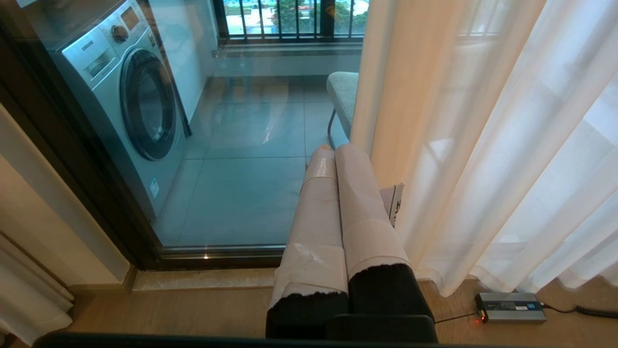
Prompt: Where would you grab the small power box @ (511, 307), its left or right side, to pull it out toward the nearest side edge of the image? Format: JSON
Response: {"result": "right"}

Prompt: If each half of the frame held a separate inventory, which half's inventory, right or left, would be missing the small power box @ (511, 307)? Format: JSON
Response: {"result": "left"}

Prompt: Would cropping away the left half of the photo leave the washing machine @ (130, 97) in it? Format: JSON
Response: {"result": "no"}

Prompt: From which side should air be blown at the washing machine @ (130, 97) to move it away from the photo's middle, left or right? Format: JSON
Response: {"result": "right"}

